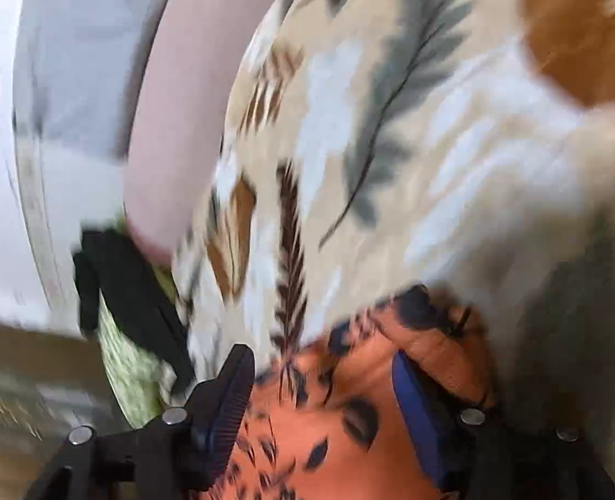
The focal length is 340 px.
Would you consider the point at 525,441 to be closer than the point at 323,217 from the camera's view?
Yes

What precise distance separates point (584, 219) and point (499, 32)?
0.084 metres

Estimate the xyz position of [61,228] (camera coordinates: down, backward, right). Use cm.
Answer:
(-7.8, -87.6, -80.6)

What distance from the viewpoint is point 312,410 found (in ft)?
0.482

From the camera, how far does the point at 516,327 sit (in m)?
0.086

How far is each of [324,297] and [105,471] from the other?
15.6 cm

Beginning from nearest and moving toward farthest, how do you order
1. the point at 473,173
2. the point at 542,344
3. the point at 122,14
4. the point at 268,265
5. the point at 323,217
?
the point at 542,344, the point at 473,173, the point at 323,217, the point at 268,265, the point at 122,14

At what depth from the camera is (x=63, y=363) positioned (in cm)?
109.9

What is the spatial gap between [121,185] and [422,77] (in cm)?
87.7

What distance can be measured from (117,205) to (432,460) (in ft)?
3.250

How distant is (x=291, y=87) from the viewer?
297mm

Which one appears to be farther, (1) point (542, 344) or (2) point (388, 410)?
(2) point (388, 410)

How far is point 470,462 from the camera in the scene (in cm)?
5.8

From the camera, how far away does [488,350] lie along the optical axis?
0.093 meters

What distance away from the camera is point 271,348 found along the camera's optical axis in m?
0.260

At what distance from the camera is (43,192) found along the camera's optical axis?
0.765m

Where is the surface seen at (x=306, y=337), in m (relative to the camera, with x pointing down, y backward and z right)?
(0.057, -0.212, -0.001)

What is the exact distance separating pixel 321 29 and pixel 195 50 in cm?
21.4

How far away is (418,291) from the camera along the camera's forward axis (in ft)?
0.376

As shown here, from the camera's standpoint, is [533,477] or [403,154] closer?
[533,477]

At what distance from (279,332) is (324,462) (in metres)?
0.129

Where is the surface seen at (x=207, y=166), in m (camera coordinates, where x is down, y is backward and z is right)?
(-0.130, -0.489, -0.154)

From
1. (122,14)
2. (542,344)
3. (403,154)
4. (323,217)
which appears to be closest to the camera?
(542,344)
